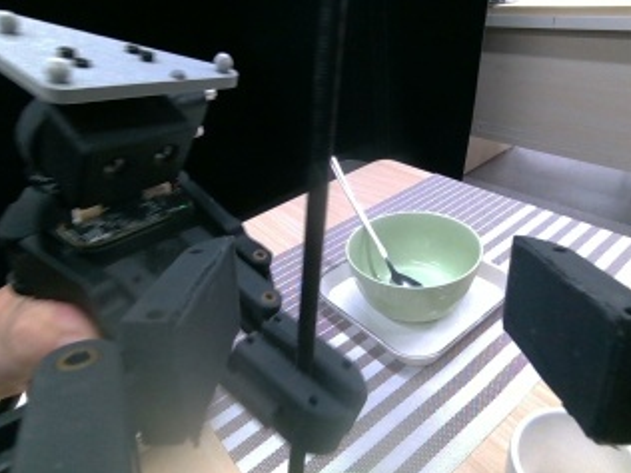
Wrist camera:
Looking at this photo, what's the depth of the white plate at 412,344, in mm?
377 millimeters
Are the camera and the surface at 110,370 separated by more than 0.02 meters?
yes
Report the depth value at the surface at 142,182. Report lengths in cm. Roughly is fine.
15 centimeters
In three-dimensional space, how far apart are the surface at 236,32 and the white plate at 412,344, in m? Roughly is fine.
0.77 meters
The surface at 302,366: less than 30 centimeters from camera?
yes
